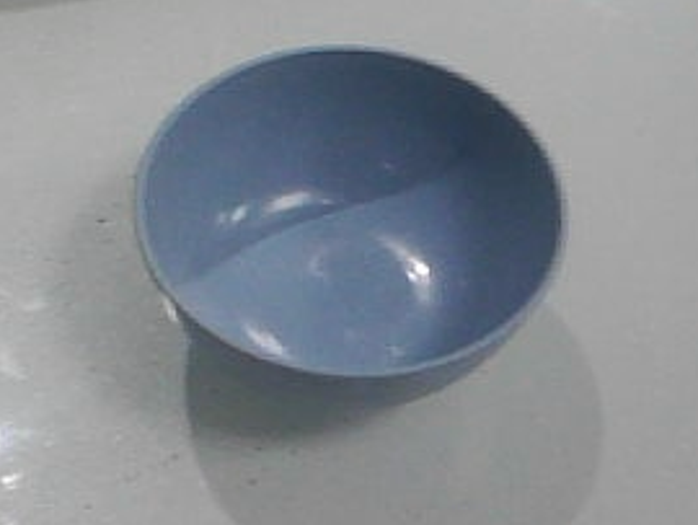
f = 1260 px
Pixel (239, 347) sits 36.1 centimetres from the camera.
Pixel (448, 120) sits 44.3 centimetres from the camera.
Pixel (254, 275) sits 44.3 centimetres from the camera.
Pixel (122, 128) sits 48.7 centimetres from the camera.
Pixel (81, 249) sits 44.9 centimetres from the camera.
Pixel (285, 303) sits 43.8 centimetres from the camera.
